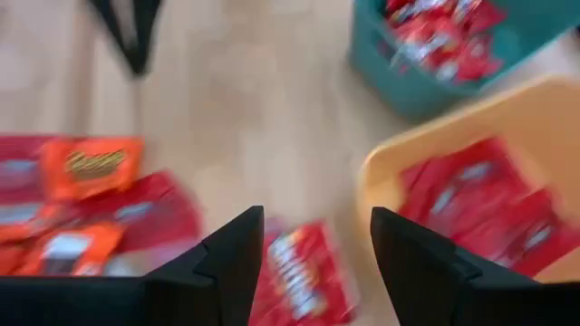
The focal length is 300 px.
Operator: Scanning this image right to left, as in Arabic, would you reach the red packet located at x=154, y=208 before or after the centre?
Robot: after
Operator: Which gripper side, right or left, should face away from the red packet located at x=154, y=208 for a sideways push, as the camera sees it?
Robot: right
